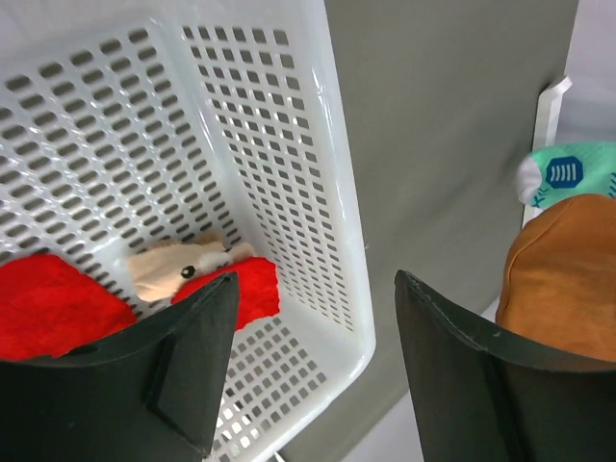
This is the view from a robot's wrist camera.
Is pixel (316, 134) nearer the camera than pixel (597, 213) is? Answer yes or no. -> Yes
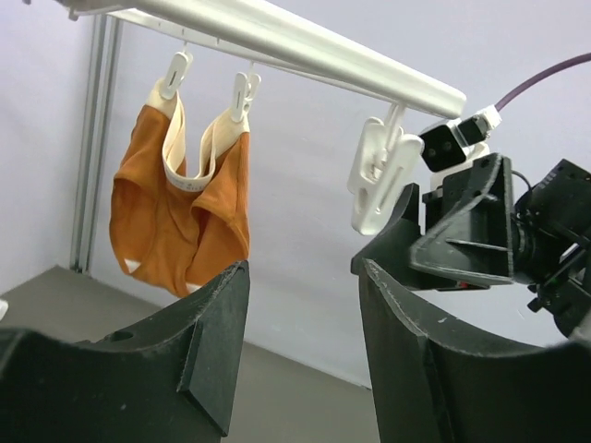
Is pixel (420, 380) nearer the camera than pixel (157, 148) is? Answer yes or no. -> Yes
